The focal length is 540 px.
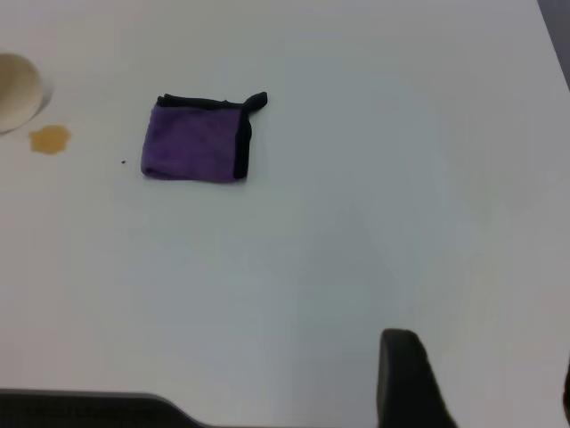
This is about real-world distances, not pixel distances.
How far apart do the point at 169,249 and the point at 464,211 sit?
0.301m

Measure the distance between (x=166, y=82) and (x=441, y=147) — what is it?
1.068ft

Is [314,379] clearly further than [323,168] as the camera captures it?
No

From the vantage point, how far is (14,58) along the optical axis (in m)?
0.619

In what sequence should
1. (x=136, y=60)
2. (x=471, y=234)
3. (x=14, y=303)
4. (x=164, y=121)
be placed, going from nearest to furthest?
(x=14, y=303) < (x=471, y=234) < (x=164, y=121) < (x=136, y=60)

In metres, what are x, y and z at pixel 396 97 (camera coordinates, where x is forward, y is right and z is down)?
(0.638, 0.137, -0.142)

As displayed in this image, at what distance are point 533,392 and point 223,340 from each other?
0.883ft

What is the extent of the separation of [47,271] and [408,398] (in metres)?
0.488

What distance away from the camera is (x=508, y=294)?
0.512 m

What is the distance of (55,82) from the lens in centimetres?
64.1

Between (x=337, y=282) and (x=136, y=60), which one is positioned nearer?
(x=337, y=282)

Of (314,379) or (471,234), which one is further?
(471,234)

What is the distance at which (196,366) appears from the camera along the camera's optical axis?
47.4 cm

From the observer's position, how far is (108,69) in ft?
2.143

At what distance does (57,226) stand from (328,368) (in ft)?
0.980

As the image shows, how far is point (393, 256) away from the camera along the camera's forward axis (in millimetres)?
531

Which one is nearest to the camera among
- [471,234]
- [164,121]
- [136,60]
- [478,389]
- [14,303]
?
[478,389]

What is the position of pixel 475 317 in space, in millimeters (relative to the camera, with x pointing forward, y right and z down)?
(499, 178, 91)

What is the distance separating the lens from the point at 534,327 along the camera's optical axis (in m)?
0.496

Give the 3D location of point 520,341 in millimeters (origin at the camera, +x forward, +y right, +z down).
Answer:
(488, 215, 110)

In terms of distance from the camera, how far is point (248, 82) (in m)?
0.647

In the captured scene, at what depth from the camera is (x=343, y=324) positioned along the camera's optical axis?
494 millimetres

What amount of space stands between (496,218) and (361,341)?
196mm
